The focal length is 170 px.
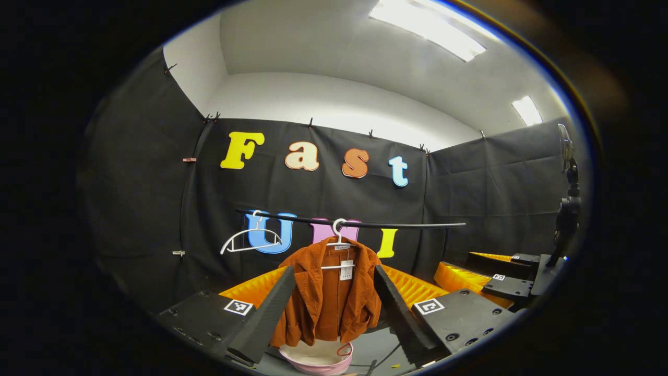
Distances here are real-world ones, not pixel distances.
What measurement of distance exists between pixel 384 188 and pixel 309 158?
0.600 m

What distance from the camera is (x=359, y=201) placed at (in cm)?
114.7

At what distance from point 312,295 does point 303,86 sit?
7.721 ft

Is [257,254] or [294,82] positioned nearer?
[257,254]

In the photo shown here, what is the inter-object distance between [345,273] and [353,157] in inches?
35.76

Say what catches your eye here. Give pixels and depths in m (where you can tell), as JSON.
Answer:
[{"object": "black stand", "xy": [567, 209]}, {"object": "rust-orange corduroy jacket", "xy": [331, 297], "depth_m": 0.516}, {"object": "black rail", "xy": [365, 225], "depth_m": 0.518}, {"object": "empty white hanger", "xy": [252, 241]}, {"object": "pink-rimmed laundry hamper", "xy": [318, 357]}, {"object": "cable", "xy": [384, 357]}]

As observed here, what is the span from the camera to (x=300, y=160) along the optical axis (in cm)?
111.4

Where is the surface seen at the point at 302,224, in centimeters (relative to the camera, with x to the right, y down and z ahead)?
(-19.9, 25.0, 103.0)

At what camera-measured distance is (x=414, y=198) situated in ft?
3.908

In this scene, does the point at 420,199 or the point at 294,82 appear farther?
the point at 294,82

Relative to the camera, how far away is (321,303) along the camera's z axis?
0.453 meters

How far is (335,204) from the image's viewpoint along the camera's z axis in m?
1.107

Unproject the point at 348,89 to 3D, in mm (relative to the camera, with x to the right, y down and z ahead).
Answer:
(200, -1557, 1871)

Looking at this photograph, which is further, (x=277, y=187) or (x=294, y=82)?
(x=294, y=82)

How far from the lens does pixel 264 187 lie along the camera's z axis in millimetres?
1016

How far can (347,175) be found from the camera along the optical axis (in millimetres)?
1164

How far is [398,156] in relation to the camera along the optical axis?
4.228 ft

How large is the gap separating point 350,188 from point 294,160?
44.8cm
